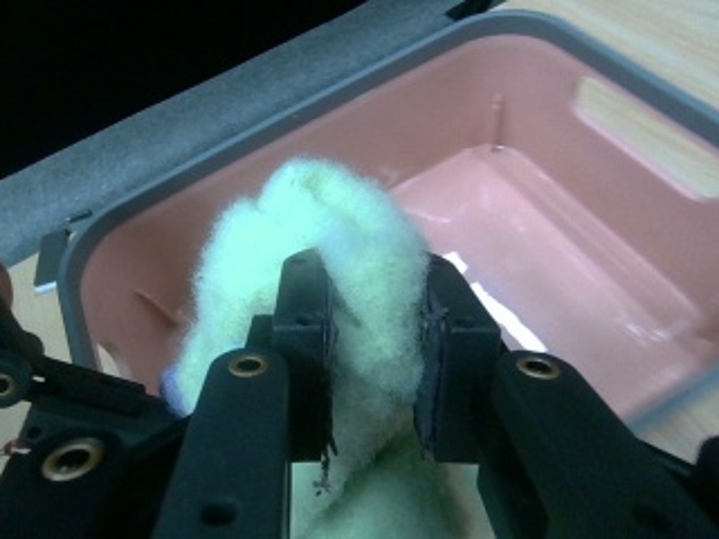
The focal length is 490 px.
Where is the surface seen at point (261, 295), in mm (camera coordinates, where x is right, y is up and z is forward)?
(-18, -5, 89)

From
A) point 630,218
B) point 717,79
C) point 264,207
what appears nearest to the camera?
point 264,207

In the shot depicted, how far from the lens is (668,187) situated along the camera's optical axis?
231 mm

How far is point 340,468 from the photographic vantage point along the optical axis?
0.09 metres

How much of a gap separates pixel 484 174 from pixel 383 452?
25.1cm

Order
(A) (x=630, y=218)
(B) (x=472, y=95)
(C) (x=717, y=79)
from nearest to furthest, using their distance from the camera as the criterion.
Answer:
1. (A) (x=630, y=218)
2. (B) (x=472, y=95)
3. (C) (x=717, y=79)

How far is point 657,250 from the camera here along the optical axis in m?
0.25

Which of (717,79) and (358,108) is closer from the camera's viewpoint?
(358,108)

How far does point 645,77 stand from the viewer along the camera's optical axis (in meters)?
0.21

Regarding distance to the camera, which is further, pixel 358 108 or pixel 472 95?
pixel 472 95

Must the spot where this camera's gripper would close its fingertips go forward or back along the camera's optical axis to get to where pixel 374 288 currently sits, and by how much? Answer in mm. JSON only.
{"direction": "back", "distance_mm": 22}

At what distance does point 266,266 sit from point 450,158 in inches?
9.83

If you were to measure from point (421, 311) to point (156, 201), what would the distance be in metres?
0.19

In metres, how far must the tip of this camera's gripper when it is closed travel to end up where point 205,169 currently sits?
0.15

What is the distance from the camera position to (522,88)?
27.5cm

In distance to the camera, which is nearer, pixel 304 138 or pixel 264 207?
pixel 264 207

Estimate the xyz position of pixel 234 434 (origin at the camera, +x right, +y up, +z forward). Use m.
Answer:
(-0.014, -0.019, 0.055)

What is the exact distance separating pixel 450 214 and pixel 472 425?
22.8 cm

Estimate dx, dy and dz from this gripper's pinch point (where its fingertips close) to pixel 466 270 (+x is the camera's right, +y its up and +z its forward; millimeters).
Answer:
(60, 6, 164)

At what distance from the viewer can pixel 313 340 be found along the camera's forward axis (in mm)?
72

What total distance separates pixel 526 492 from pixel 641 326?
0.22 m

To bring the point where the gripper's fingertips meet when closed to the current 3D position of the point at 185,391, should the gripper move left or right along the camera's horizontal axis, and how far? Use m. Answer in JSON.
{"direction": "left", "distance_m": 0.033}

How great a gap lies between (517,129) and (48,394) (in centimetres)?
28.0

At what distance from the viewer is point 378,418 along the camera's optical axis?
0.09 metres

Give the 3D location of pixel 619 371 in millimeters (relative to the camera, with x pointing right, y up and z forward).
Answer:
(121, -48, 240)

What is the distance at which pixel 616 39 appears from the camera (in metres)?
0.35

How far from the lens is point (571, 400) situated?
0.216 feet
